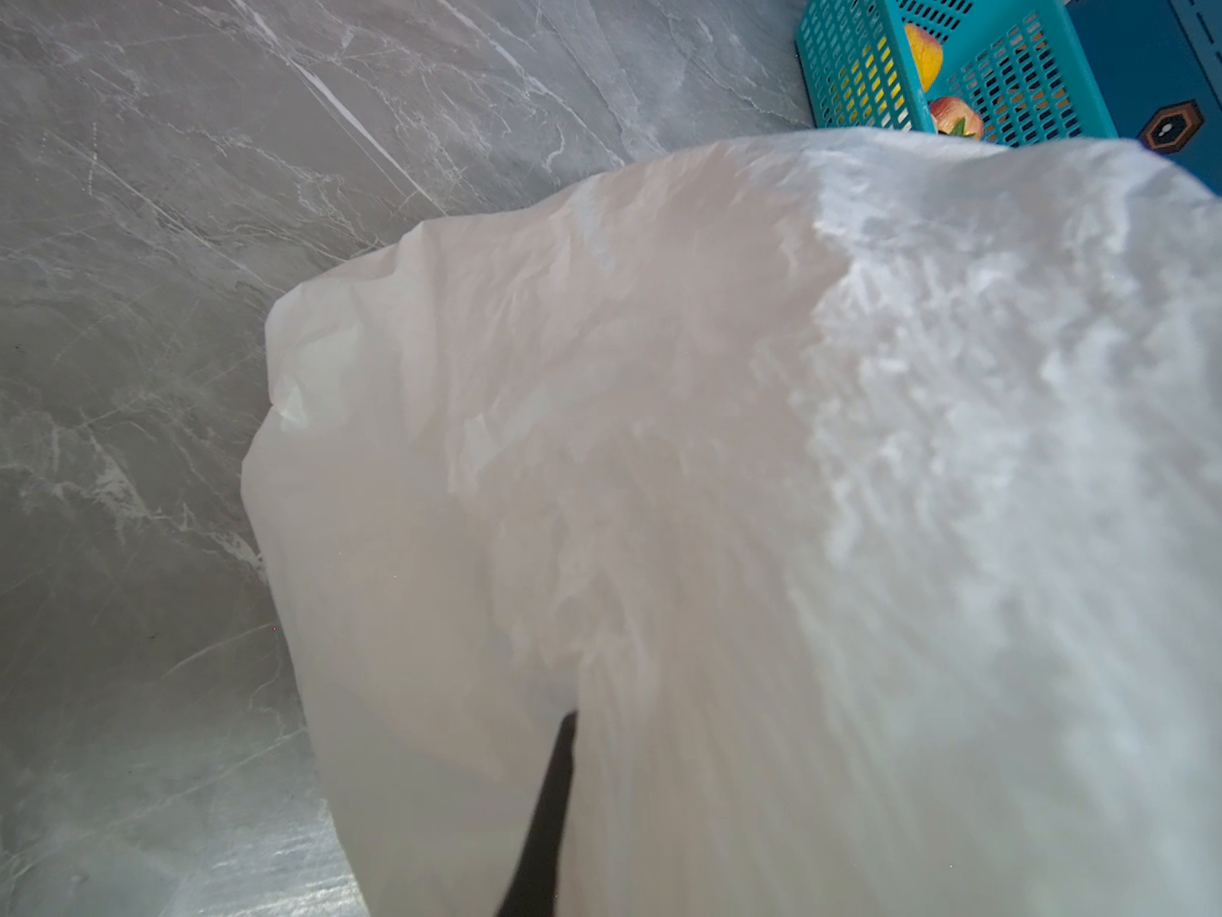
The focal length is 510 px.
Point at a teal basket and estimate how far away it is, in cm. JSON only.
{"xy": [1017, 68], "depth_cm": 51.4}
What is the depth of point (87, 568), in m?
0.22
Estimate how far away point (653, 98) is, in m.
0.42
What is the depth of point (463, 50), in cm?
36.3
